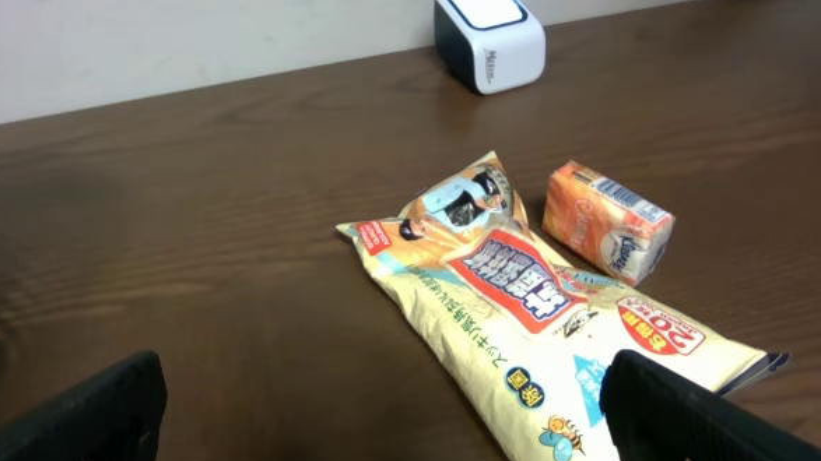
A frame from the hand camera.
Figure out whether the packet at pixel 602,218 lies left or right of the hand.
right
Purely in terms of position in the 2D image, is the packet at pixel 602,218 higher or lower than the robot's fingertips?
higher
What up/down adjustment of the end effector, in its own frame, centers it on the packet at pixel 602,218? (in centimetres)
down by 4.9
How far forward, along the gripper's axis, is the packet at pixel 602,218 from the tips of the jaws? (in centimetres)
17.6
